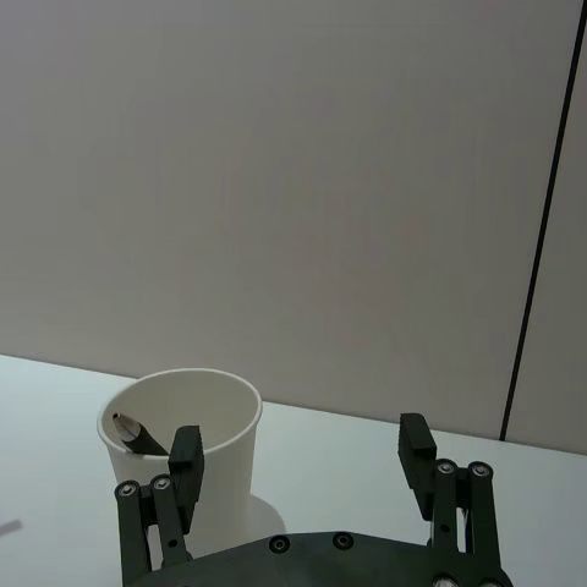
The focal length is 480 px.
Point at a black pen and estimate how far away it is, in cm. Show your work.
Location: (133, 433)
Edge pixels: (113, 414), (153, 454)
Size in the image = sqrt((153 - 113)**2 + (454 - 414)**2) = 57 px
Real size ~ 2.7 cm
Distance from the camera = focal length * real size / size in the image = 480 * 2.7 / 57 = 22.7 cm
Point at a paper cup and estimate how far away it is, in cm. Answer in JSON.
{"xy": [214, 400], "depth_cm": 30.5}
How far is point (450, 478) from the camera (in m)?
0.140
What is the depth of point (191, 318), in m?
0.470
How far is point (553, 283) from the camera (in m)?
0.362
